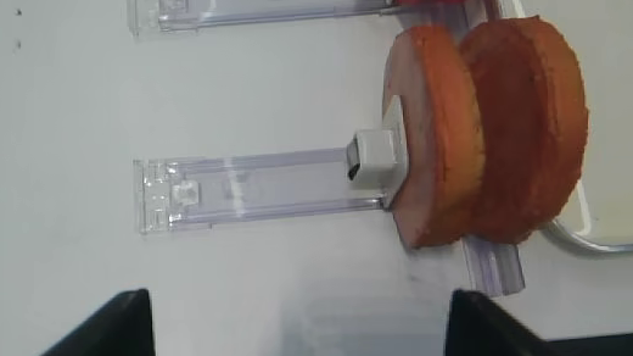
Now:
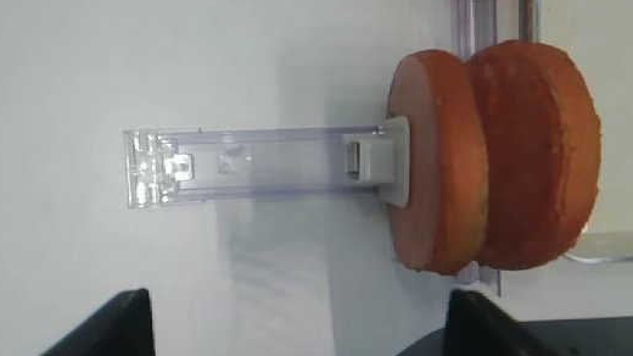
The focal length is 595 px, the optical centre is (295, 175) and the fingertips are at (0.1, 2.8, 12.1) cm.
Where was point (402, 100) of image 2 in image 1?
[392, 84]
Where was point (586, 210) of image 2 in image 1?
[581, 132]
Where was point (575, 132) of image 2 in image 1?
[551, 56]
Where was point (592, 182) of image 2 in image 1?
[579, 102]
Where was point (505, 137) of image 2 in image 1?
[493, 98]
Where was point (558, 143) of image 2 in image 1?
[539, 70]
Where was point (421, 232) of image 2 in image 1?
[421, 196]
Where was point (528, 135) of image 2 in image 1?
[512, 82]
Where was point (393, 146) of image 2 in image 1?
[390, 134]
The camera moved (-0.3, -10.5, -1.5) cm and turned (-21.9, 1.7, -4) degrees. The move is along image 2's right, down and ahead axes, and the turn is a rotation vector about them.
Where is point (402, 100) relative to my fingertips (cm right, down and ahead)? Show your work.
Same point in image 1: (392, 84)
Lens distortion: small
Without the rotation = (392, 84) rotated by (21.9, -1.7, 4) degrees = (402, -167)
Parallax in y = -167 − 100 = -267 px
Pixels from centre = -167 − 175 = -342 px
Depth = (focal length × move down − pixels from centre × move ahead) / parallax = (595 × (-10.5) − (-342) × (-1.5)) / (-267) = (-6247.5 − 513) / (-267) = -6760.5 / (-267) = 25.3 cm
Right of the camera = (x − centre x) × depth / focal length = (402 − 295) × 25.3 / 595 = 4.5 cm
Down from the camera = (y − centre y) × depth / focal length = (100 − 175) × 25.3 / 595 = -3.2 cm
Offset = (right, down, depth) − fingertips = (4.5, -3.2, 25.3) − (0.1, 2.8, 12.1) = (4.4, -6.0, 13.2) cm
Is that point where the fingertips would close? no
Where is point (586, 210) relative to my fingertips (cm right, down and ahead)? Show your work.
Same point in image 1: (581, 132)
Lens distortion: small
Without the rotation = (581, 132) rotated by (21.9, -1.7, 4) degrees = (598, -90)
Parallax in y = -90 − 210 = -300 px
Pixels from centre = -90 − 175 = -265 px
Depth = (focal length × move down − pixels from centre × move ahead) / parallax = (595 × (-10.5) − (-265) × (-1.5)) / (-300) = (-6247.5 − 397.5) / (-300) = -6645 / (-300) = 22.1 cm
Right of the camera ≈ 10.7 cm
Down from the camera ≈ 1.3 cm
Offset = (right, down, depth) − fingertips = (10.7, 1.3, 22.1) − (0.1, 2.8, 12.1) = (10.6, -1.5, 10.0) cm
Is that point where the fingertips would close? no
